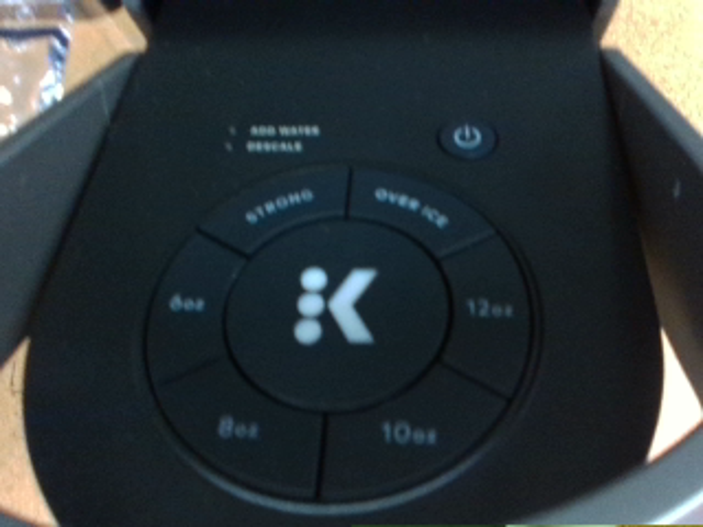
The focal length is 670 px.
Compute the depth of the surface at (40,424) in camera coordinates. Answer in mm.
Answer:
119 millimeters
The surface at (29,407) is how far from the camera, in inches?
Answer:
4.8 inches
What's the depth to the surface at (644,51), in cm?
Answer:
47.7 centimeters
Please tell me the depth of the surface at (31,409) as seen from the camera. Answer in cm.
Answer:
12.1 centimeters
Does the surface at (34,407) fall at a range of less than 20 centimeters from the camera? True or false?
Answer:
True
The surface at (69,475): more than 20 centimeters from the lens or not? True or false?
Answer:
False
